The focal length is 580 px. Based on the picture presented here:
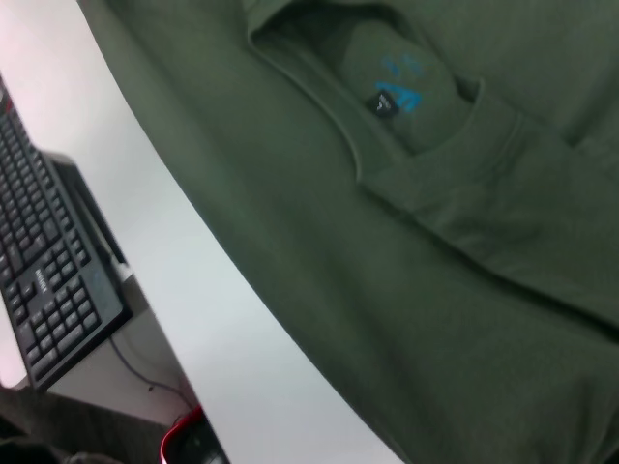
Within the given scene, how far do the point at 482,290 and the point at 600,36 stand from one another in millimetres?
143

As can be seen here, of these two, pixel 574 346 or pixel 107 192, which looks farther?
pixel 107 192

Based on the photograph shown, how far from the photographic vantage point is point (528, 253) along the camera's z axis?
0.866 ft

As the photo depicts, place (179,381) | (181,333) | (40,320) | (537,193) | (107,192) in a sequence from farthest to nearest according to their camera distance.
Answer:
(179,381) → (40,320) → (107,192) → (181,333) → (537,193)

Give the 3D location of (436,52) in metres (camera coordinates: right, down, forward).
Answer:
(0.068, -0.102, 0.331)

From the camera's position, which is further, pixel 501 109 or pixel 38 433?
pixel 38 433

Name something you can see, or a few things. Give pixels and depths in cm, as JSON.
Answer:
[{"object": "black keyboard", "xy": [47, 272], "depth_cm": 65.8}]

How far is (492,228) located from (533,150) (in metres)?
0.04

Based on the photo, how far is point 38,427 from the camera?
4.125ft

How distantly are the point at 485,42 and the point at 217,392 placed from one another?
0.777 ft

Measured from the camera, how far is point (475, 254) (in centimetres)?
27.0

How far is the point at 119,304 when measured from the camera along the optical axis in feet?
1.96

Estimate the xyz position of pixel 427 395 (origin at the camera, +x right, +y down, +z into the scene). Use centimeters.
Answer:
(4.9, 7.0, 25.3)

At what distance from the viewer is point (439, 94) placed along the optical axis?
31.2 centimetres

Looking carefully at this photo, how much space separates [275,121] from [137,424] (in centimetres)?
98.2

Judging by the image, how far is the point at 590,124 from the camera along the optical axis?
0.28m

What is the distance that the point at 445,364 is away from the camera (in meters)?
0.26

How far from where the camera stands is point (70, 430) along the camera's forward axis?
121.2 cm
